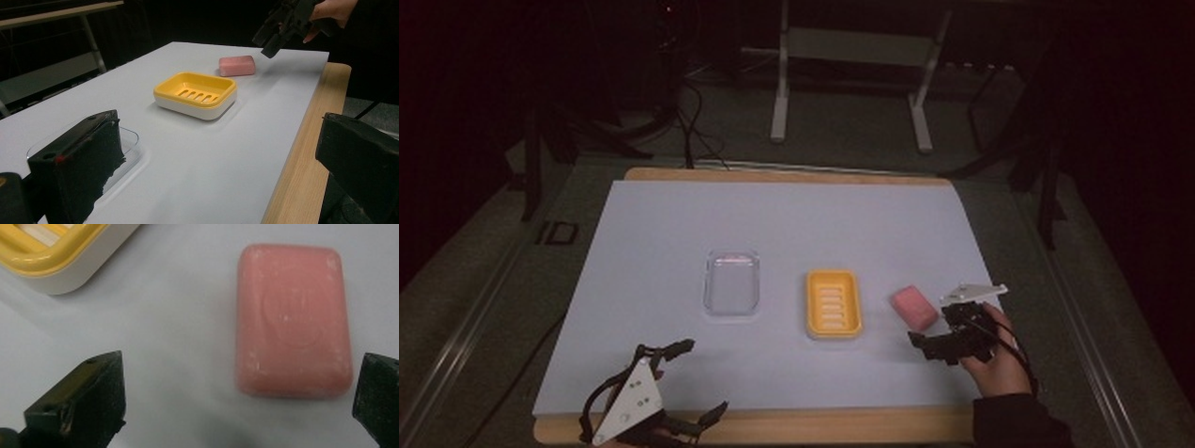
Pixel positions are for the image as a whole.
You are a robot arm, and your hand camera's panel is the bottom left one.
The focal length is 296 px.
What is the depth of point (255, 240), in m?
0.19
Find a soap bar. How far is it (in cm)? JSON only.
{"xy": [293, 319], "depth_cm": 13.9}
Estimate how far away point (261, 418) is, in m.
0.15
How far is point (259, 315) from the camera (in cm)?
14.1
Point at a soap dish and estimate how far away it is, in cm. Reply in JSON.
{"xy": [38, 234], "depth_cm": 17.7}
